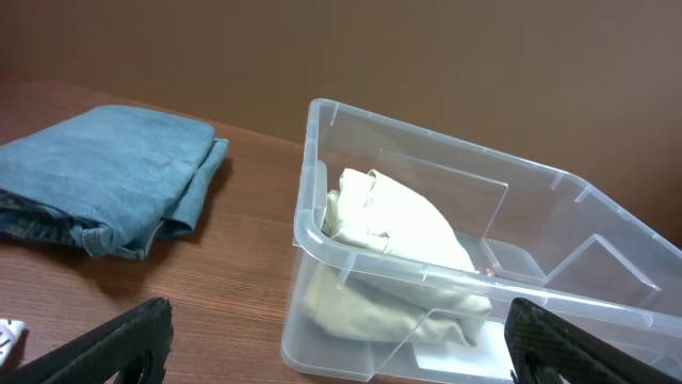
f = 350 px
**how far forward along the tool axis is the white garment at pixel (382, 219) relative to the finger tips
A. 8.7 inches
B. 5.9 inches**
A.

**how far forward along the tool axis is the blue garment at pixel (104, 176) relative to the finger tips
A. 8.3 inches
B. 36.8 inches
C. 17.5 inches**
A.

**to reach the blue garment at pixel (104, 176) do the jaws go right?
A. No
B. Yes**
A.

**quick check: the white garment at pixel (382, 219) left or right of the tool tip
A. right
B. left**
A.

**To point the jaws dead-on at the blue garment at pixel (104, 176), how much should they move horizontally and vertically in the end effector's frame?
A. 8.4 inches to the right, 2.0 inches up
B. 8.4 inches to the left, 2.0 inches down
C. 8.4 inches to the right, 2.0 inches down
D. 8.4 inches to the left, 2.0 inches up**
B.

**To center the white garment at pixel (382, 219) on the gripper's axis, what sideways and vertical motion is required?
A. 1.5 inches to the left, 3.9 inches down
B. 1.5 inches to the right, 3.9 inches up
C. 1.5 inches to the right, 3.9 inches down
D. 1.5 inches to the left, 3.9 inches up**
C.

